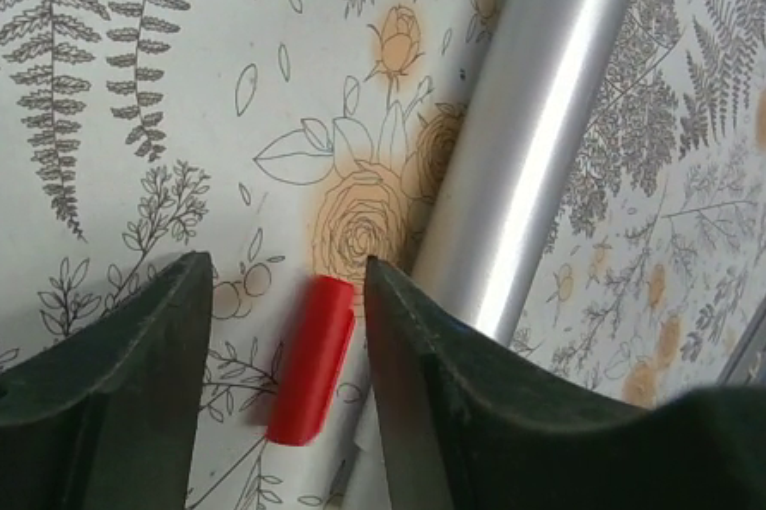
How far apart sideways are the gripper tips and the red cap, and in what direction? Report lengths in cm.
1 centimeter to the right.
